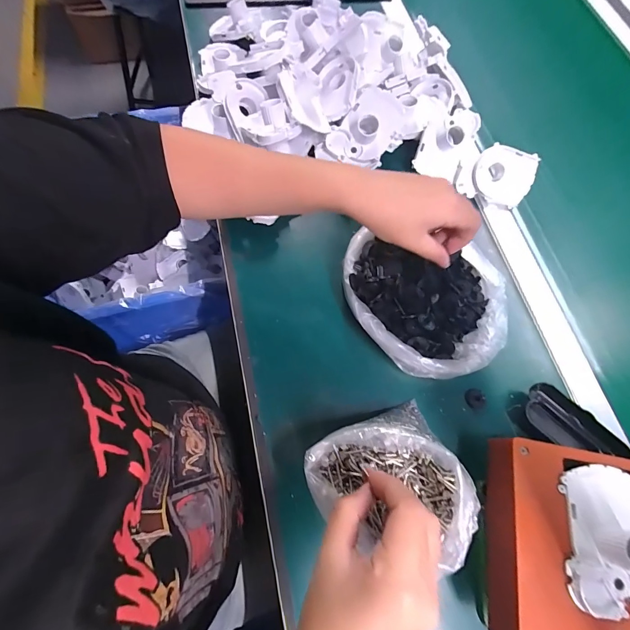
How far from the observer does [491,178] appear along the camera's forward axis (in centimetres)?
45.9

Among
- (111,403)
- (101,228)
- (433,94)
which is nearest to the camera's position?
(111,403)

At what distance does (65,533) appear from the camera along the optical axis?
16.6cm

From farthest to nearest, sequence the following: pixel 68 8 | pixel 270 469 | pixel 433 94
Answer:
1. pixel 68 8
2. pixel 433 94
3. pixel 270 469

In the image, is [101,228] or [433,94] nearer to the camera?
[101,228]

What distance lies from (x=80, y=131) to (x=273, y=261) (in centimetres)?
22.0

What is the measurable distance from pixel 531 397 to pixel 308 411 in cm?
23.6

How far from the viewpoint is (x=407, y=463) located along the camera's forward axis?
0.881 ft

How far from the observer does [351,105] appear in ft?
1.398

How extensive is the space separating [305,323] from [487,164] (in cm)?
31.9

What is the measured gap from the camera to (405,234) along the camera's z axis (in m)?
0.293

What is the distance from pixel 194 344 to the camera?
54.9 cm

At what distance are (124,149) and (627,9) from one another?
78.59 inches

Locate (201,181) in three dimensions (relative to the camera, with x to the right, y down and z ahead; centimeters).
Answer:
(-9.4, -11.0, 28.4)

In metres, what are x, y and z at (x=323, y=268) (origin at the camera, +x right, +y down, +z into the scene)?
(0.011, -0.058, 0.427)

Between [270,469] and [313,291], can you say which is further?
[313,291]

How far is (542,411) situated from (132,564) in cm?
38.4

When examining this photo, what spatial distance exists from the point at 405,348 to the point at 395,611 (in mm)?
217

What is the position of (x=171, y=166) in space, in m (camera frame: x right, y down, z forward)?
(-0.113, -0.117, 0.270)

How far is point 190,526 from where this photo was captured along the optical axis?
0.834ft

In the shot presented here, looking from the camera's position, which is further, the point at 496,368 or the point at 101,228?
the point at 496,368

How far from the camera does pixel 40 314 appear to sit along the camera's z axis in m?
0.206

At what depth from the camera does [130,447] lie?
206 mm
